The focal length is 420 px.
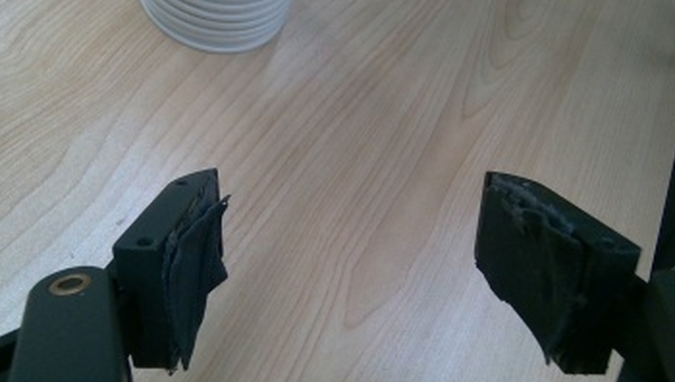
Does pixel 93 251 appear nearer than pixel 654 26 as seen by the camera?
Yes

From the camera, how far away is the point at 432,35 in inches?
9.50

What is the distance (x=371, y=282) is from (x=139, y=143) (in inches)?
4.35

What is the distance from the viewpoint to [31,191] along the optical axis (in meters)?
0.144

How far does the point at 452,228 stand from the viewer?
0.652 ft

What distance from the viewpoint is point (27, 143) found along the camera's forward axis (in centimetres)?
15.0

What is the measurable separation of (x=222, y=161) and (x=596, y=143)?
0.215 metres

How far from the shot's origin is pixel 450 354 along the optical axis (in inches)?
6.93

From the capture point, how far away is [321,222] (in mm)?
178

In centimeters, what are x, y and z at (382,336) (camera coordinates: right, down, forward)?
(1.8, 5.8, 16.9)

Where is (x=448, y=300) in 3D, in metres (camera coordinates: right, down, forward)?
(0.048, 0.047, 0.185)

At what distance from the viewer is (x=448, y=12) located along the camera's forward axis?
253 mm

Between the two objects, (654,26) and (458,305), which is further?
(654,26)

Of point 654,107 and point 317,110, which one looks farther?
point 654,107

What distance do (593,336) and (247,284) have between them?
0.391 ft

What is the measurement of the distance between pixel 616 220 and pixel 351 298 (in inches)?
6.36

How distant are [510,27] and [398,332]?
202mm

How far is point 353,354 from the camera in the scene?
16.3 centimetres

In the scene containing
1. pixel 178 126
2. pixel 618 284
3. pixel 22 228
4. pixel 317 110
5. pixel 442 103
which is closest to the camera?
pixel 618 284

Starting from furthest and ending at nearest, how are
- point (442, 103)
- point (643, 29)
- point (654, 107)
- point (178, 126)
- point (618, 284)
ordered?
point (643, 29) → point (654, 107) → point (442, 103) → point (178, 126) → point (618, 284)

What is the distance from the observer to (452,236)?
0.197m

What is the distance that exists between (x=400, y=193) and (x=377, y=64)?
0.072m

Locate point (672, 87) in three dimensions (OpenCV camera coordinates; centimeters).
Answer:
(22.7, -7.0, 30.0)
